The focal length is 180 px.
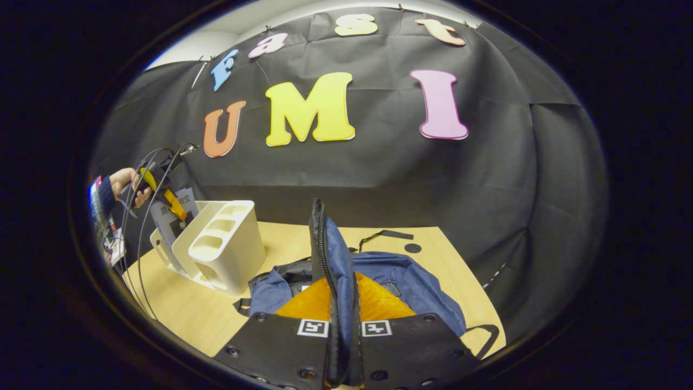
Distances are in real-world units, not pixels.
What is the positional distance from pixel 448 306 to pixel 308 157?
628 mm

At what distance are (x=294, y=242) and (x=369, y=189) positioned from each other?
32.5 cm

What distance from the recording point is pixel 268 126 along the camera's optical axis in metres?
0.571

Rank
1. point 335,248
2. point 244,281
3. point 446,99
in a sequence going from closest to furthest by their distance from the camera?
point 335,248, point 244,281, point 446,99

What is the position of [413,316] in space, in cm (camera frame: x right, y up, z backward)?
(3.4, -6.8, -6.3)

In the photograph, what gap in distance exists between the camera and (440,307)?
0.733 feet

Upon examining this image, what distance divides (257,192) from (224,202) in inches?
9.54

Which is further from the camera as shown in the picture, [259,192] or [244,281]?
[259,192]

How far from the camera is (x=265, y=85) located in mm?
519

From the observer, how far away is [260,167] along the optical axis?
0.619 m

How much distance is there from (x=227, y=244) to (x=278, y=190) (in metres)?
0.382

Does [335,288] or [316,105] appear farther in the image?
[316,105]

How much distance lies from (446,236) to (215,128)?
4.009ft

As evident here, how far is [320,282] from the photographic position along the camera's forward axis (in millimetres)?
121

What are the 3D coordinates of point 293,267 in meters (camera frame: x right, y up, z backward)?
(-0.126, -0.178, -0.354)

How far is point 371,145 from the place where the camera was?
1.717ft

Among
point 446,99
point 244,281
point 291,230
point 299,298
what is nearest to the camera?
point 299,298

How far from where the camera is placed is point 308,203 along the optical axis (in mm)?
629

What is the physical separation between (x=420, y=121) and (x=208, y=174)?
0.996 meters

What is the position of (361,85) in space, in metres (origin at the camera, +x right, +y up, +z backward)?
(0.049, 0.441, -0.467)

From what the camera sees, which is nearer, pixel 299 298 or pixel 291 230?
pixel 299 298

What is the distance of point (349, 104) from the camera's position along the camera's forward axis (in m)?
0.498

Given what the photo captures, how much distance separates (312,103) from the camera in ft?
1.704
